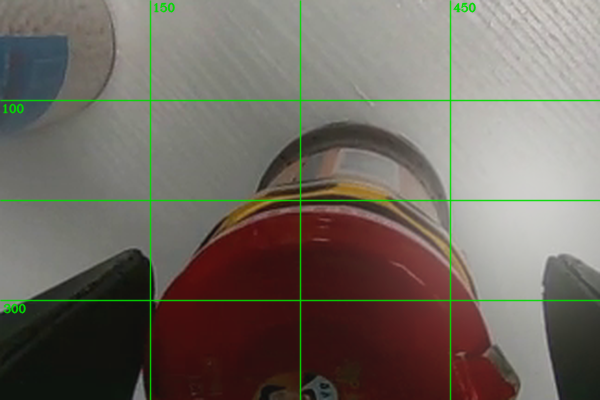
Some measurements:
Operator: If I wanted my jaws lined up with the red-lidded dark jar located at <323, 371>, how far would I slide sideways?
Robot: 3 millimetres to the left
